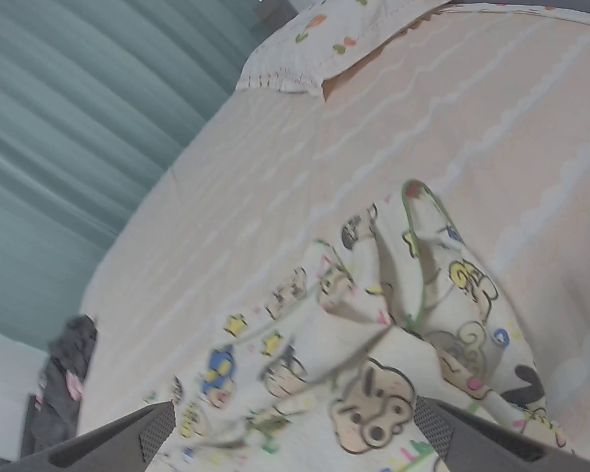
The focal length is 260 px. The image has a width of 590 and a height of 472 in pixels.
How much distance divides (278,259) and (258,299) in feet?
0.155

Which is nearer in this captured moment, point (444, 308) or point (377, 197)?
point (444, 308)

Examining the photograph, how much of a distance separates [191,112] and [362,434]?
164.9 cm

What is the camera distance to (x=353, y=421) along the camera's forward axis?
0.339 ft

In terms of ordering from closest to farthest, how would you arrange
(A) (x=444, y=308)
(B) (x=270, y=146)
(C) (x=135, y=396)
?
(A) (x=444, y=308) < (C) (x=135, y=396) < (B) (x=270, y=146)

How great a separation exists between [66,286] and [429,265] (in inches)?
91.85

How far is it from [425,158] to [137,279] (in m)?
0.665

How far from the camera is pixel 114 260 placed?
1.019m

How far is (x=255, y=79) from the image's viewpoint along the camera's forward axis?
2.659ft

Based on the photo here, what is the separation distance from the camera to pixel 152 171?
1.451 m

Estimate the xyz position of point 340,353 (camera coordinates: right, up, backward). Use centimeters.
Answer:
(2.4, -5.9, -12.1)

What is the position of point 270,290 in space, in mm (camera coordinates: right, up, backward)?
(-24, -54, -250)

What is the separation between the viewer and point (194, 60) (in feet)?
4.095

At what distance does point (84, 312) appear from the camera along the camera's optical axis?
104.5cm

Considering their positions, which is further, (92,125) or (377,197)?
(92,125)

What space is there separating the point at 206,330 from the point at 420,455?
0.259m

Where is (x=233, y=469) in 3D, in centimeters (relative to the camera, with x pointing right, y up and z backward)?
(-4.1, -15.3, -12.3)

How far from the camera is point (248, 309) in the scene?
0.248 m

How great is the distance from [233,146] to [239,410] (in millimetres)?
582

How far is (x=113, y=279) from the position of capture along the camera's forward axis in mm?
830

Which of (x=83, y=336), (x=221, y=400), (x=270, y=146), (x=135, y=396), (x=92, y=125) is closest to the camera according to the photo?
(x=221, y=400)

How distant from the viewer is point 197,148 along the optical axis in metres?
0.930

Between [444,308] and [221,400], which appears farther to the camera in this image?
[221,400]
